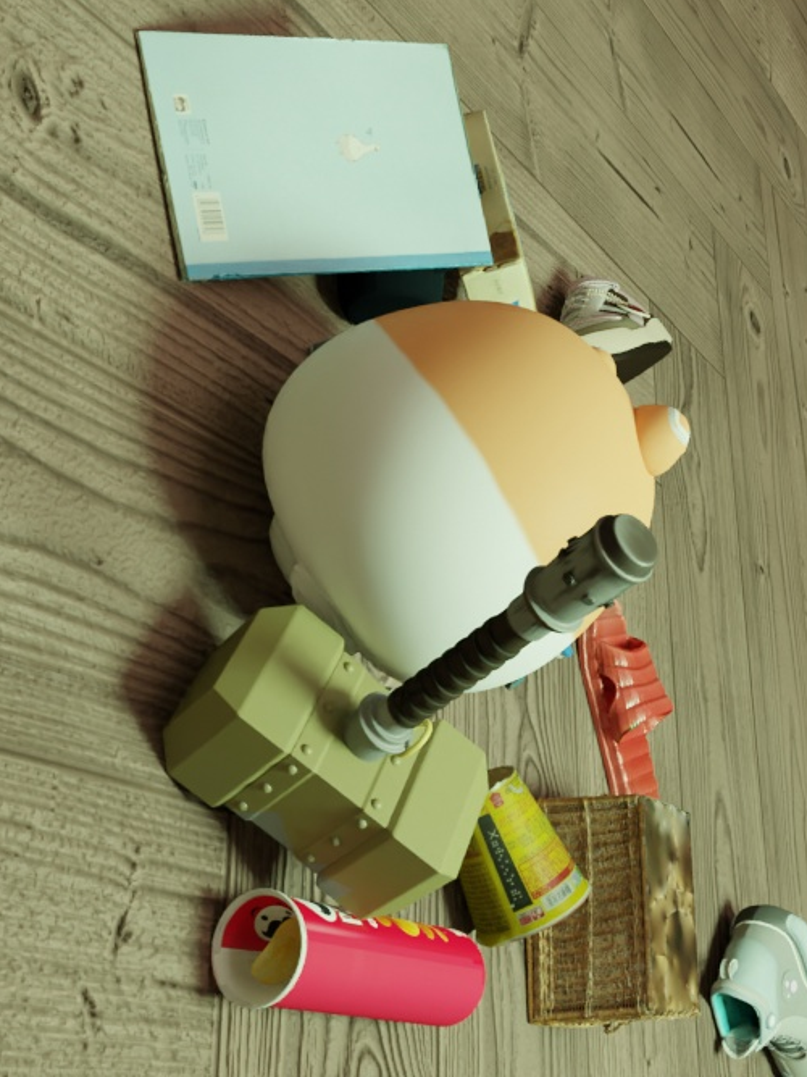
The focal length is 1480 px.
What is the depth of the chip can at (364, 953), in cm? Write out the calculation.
Edge pixels: (211, 943), (485, 971)
Real size across the view ≈ 18.1 cm
Apparent size = √((485 − 211)² + (971 − 943)²) = 275 px
Depth = focal length × real size / apparent size = 1480 × 18.1 / 275 = 97.4 cm
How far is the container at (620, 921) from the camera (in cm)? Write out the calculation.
Edge pixels: (608, 795), (608, 1028)
Real size across the view ≈ 19.8 cm
Apparent size = 1028 − 795 = 233 px
Depth = focal length × real size / apparent size = 1480 × 19.8 / 233 = 125.8 cm
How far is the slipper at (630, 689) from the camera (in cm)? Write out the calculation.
Edge pixels: (609, 607), (655, 798)
Real size across the view ≈ 19.4 cm
Apparent size = √((655 − 609)² + (798 − 607)²) = 196 px
Depth = focal length × real size / apparent size = 1480 × 19.4 / 196 = 146.5 cm
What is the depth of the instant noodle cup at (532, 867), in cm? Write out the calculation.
Edge pixels: (490, 770), (577, 909)
Real size across the view ≈ 12.7 cm
Apparent size = √((577 − 490)² + (909 − 770)²) = 164 px
Depth = focal length × real size / apparent size = 1480 × 12.7 / 164 = 114.6 cm
